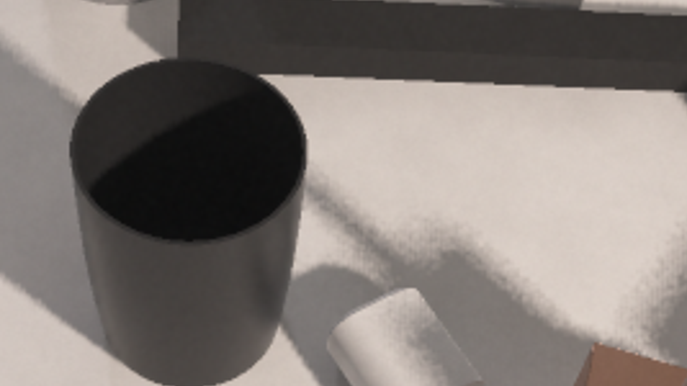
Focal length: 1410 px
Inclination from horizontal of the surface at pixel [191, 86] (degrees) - 90 degrees
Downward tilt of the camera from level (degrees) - 54 degrees
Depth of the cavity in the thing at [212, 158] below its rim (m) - 0.070 m
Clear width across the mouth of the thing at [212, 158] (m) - 0.054 m
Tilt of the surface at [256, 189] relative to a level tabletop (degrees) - 88 degrees
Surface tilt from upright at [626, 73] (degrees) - 2 degrees
